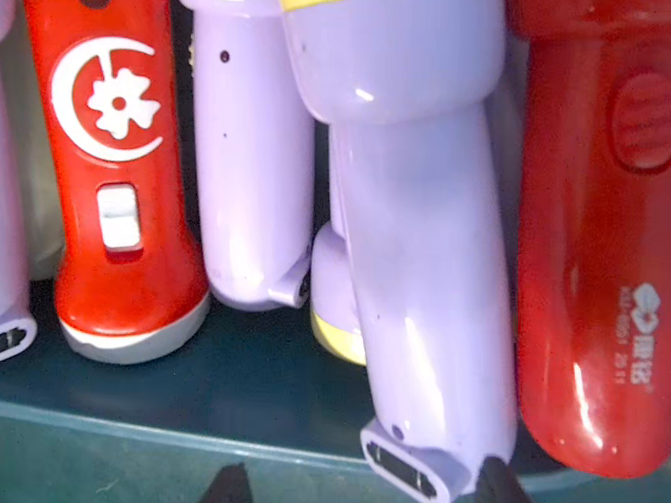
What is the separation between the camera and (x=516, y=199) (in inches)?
4.63

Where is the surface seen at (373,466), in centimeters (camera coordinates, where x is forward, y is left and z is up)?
(13.6, -1.0, -4.9)

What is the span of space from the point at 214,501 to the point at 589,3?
0.326 feet

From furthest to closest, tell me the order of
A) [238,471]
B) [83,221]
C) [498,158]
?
[83,221] > [498,158] > [238,471]

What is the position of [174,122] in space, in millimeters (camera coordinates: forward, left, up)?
(154, 47, 36)

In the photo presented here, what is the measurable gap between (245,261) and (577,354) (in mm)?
95

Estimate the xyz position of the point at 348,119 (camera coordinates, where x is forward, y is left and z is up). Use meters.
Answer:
(0.105, -0.003, 0.025)

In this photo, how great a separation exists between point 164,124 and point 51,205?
43 mm

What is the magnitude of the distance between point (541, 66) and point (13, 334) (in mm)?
153

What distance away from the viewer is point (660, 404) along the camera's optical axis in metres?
0.114

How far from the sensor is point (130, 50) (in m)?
0.135

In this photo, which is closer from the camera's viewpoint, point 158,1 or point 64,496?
point 158,1

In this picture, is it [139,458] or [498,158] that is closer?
[498,158]

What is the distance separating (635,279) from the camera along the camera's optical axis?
0.340 feet

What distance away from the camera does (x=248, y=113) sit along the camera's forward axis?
14.6cm

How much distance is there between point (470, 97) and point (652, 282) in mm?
49

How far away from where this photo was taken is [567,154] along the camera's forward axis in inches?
4.01

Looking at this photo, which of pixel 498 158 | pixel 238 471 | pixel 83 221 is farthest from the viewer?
pixel 83 221

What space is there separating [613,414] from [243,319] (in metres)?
0.113

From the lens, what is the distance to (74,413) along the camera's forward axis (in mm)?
153

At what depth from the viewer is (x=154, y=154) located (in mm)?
150

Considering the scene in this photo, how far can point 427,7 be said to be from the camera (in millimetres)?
93

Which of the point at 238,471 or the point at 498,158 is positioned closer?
the point at 238,471
